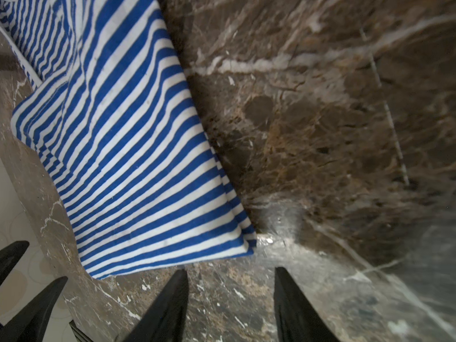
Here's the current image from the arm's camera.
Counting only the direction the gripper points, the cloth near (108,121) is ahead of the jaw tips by 73 mm.
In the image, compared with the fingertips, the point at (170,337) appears lower.
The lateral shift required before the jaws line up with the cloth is 88 mm to the left.
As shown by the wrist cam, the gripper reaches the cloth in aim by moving up.
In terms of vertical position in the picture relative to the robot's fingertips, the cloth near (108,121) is further up.
